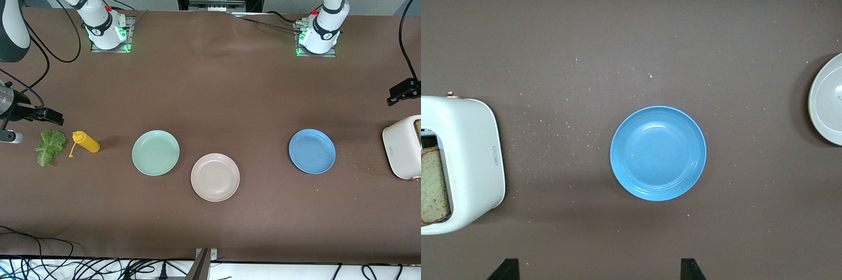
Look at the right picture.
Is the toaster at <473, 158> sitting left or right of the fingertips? Left, no doubt.
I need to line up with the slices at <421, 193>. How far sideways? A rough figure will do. Approximately 0.27 m to the left.
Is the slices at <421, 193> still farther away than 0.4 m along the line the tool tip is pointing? no
